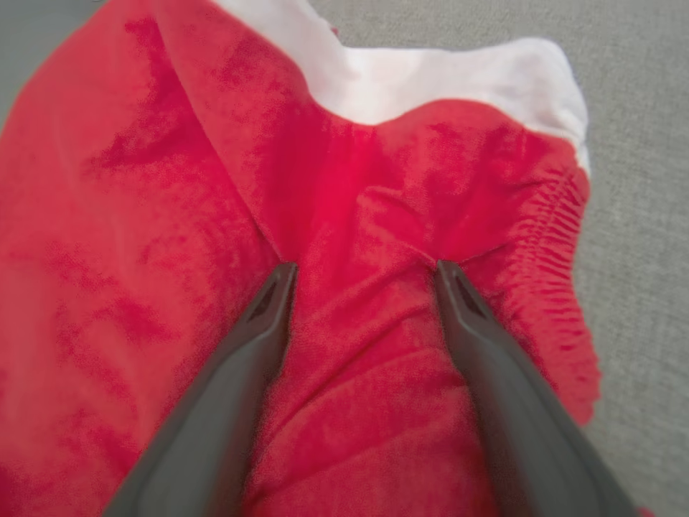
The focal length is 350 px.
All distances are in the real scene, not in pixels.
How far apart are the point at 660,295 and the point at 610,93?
6.7cm

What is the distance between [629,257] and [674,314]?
16 millimetres

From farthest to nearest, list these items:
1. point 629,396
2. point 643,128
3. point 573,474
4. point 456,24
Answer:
point 456,24 → point 643,128 → point 629,396 → point 573,474

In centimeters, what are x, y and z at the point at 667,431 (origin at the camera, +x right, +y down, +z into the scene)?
(6.8, 3.7, 6.6)

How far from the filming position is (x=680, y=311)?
2.90 inches

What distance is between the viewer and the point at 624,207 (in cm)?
8.6

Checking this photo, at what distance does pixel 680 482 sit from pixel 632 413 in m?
0.01

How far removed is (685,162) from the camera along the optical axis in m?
0.09

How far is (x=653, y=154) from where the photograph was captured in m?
0.09

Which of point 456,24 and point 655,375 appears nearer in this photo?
point 655,375

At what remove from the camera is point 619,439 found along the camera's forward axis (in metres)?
0.07

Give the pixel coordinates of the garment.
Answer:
(133, 251)

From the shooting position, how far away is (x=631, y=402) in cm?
7.0

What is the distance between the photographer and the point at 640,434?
0.223ft

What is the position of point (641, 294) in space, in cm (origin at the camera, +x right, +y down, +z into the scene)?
(7.2, 0.9, 7.7)

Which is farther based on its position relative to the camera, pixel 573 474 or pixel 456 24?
pixel 456 24

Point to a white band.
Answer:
(421, 79)

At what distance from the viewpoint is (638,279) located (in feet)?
0.26
